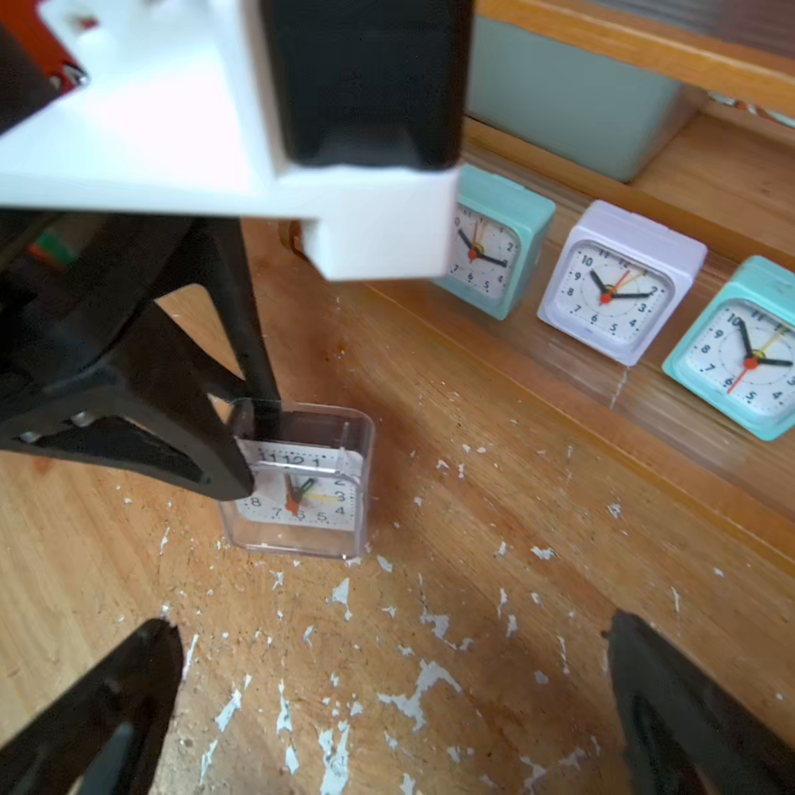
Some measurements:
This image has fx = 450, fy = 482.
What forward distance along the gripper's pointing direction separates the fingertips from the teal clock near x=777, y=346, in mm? 130mm
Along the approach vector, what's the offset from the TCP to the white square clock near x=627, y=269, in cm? 16.0cm
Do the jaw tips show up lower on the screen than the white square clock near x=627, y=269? yes
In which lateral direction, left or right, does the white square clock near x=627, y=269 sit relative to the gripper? right
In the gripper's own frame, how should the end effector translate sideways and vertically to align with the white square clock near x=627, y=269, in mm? 115mm right; 38mm up
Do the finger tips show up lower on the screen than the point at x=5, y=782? no
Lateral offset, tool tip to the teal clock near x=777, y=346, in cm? 17.6cm right
